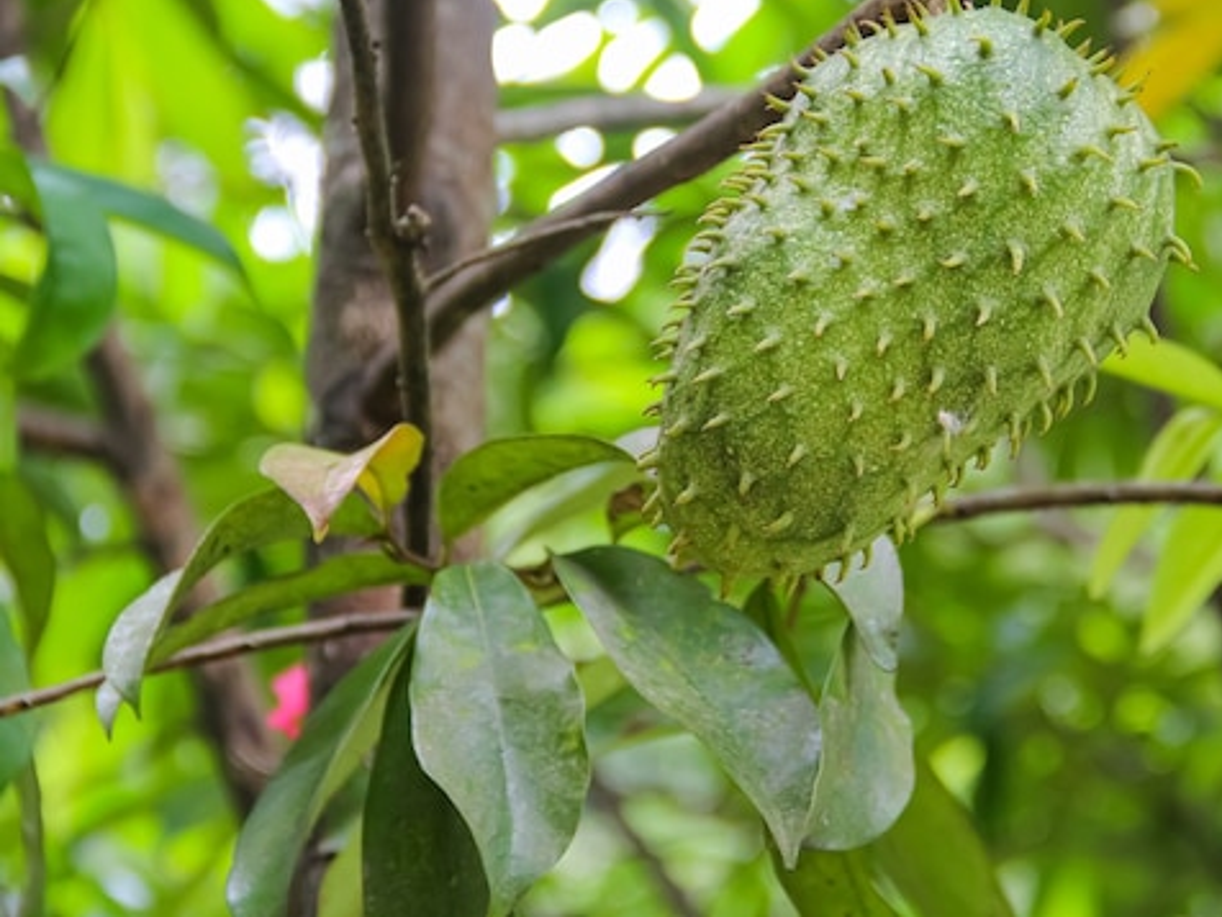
> What's the distance from my viewpoint to the green leaf at (507, 723)? In millimetres, please.
807
> From this vantage point, how far off is the background leaf at (707, 676)? In millimetres, please.
839
> Compute the norm of the vector from the green leaf at (507, 723) to the background leaf at (707, 676). In millimetres, please.
66
> The green spiky fruit at (902, 283) is less than 1000 mm from camera, true? Answer yes or no.
yes
> depth of the spot at pixel (489, 604)
In millimetres, please.
850
> camera to the spot at pixel (822, 278) distance pls
In millimetres, please.
843
> What's the depth of the spot at pixel (943, 270) in this frame? In millimetres, please.
842
> Roughly how far is the green spiky fruit at (902, 283) from the spot at pixel (822, 278) in the actual scene? In millimetres, please.
25
